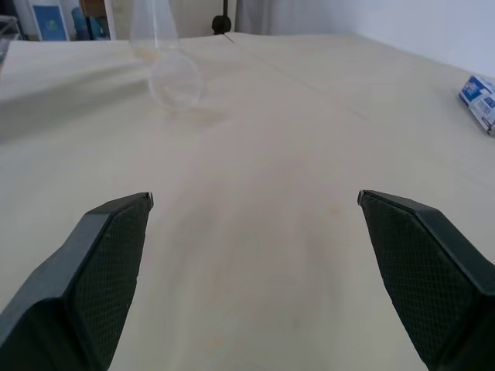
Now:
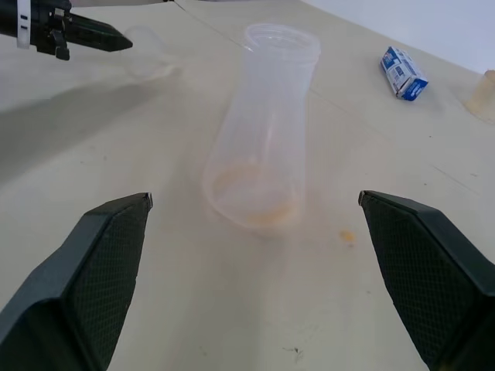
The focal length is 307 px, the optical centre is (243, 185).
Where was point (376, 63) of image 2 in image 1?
[453, 96]
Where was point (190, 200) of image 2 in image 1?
[206, 261]
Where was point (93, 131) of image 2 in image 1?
[107, 162]
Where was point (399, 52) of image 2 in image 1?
[486, 81]
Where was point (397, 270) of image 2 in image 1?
on the gripper
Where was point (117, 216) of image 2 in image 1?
on the gripper
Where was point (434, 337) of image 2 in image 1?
on the gripper
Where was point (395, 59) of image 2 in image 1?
[482, 89]
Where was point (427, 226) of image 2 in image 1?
on the gripper
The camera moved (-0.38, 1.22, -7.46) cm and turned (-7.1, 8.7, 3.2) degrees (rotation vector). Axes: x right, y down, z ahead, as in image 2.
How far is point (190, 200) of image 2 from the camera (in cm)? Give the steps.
Match in image 1: (206, 261)
Lens distortion: small
With the camera's turn undone = (206, 261) rotated by (7.1, -8.7, -3.2) degrees = (162, 226)
Disparity in x = 162 - 190 = -28 px
Pixels from centre = 162 - 243 = -81 px
Depth = (focal length · move right - pixels from centre · move ahead) / disparity = (307 · (-0.38) - (-81) · (-7.46)) / (-28) = (-116.66 - 604.26) / (-28) = -720.92 / (-28) = 25.7 cm
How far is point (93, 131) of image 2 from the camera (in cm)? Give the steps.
Match in image 1: (107, 162)
Lens distortion: small
With the camera's turn undone = (107, 162) rotated by (7.1, -8.7, -3.2) degrees = (41, 129)
Disparity in x = 41 - 93 = -52 px
Pixels from centre = 41 - 243 = -202 px
Depth = (focal length · move right - pixels from centre · move ahead) / disparity = (307 · (-0.38) - (-202) · (-7.46)) / (-52) = (-116.66 - 1506.92) / (-52) = -1623.58 / (-52) = 31.2 cm
